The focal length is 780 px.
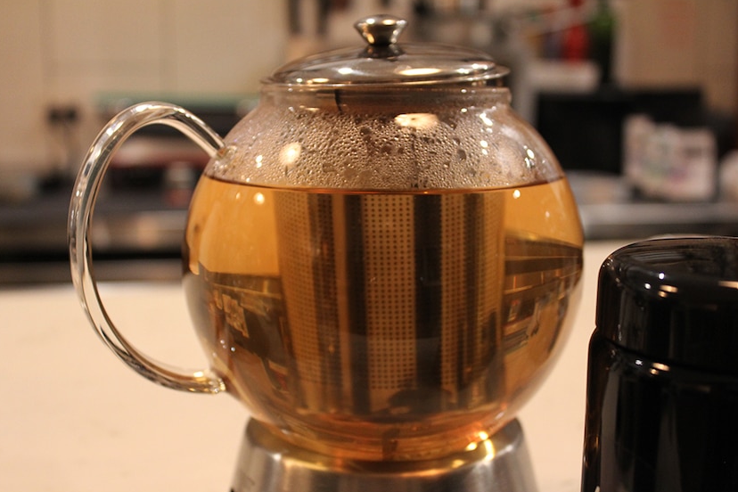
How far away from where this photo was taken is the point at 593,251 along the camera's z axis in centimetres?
104

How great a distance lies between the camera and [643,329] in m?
0.29

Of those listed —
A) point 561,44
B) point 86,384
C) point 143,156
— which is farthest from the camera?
point 561,44

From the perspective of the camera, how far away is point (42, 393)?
25.4 inches

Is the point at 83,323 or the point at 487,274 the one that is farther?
the point at 83,323

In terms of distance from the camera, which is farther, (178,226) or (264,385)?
(178,226)

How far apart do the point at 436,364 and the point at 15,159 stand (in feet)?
7.67

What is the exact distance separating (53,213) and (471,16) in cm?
109

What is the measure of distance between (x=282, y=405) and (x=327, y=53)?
20 centimetres

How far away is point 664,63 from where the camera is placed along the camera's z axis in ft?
8.78

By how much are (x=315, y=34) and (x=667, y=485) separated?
230 centimetres

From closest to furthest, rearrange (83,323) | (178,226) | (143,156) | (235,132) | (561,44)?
(235,132), (83,323), (178,226), (143,156), (561,44)

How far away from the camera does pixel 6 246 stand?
5.74ft

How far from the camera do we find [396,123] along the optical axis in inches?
15.7

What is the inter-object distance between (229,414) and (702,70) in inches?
99.2

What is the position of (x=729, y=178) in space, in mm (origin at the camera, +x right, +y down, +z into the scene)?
(923, -172, 2017)

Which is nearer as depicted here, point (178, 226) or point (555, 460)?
point (555, 460)

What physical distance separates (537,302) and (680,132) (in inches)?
68.9

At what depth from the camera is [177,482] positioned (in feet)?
1.67

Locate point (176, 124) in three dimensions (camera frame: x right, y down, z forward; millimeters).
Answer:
(-107, -68, 436)

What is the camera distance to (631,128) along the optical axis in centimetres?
214

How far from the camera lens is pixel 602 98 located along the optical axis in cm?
245

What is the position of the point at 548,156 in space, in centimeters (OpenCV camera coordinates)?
(10, -5, 46)
